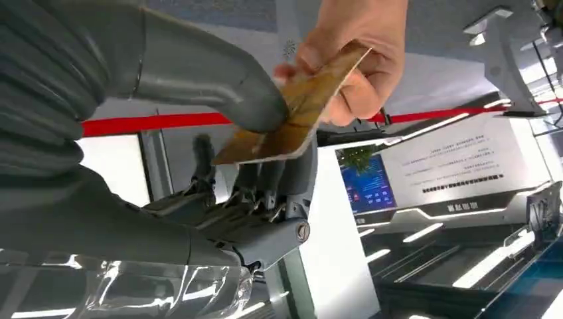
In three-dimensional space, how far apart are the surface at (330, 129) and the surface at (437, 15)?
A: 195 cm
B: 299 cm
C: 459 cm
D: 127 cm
A
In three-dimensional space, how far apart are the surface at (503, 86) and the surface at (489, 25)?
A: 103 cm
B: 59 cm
B
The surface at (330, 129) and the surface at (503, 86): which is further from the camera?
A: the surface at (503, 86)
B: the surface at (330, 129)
A
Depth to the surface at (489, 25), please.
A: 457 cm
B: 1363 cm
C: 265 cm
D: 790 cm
C
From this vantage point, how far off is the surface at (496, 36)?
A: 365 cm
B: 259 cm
B
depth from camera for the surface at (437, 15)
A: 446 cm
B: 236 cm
B
